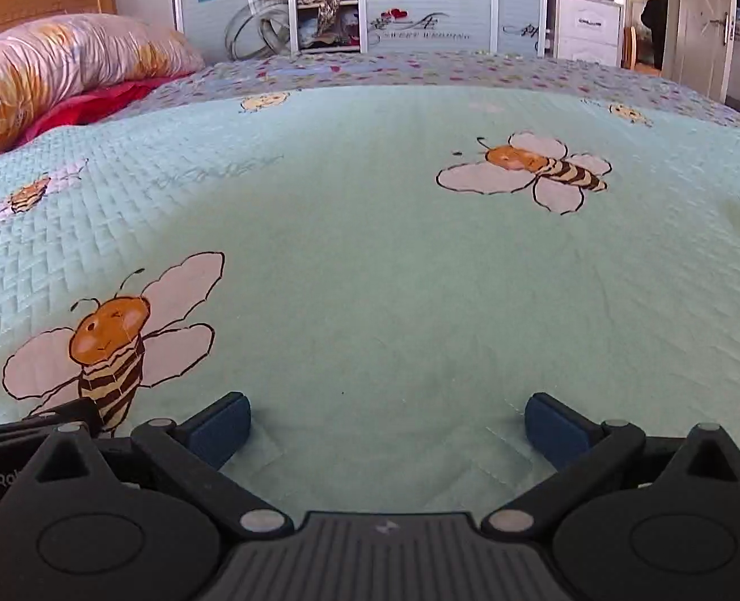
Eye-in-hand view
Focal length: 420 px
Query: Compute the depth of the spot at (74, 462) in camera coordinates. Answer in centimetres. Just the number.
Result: 6.9
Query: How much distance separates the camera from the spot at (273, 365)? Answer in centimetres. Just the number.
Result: 15.7
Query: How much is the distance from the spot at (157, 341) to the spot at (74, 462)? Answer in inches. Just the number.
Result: 4.3
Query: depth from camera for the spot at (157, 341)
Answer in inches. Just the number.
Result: 6.7
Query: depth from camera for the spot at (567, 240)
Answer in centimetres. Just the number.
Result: 22.0
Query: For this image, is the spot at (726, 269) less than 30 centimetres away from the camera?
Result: Yes
